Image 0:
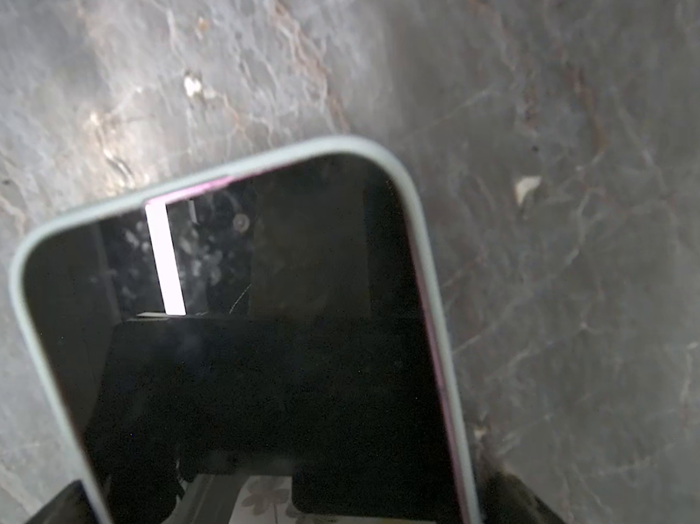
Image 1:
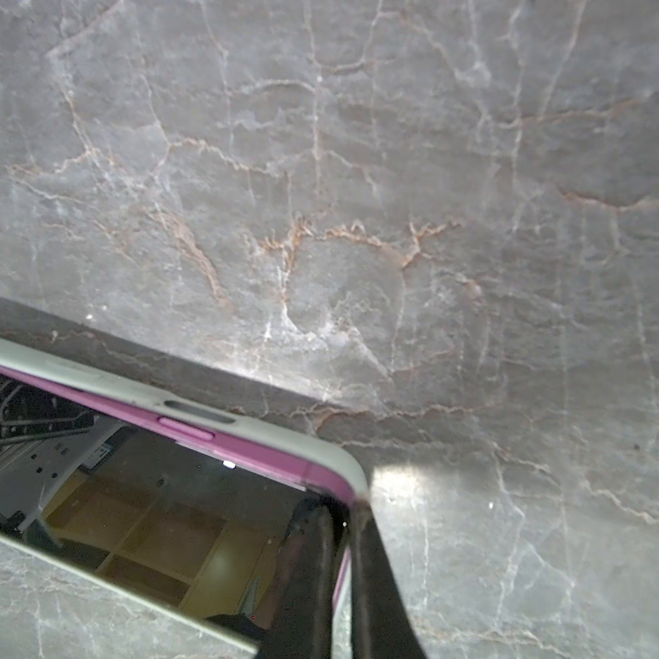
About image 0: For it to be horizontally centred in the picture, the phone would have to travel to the right.
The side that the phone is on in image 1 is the left.
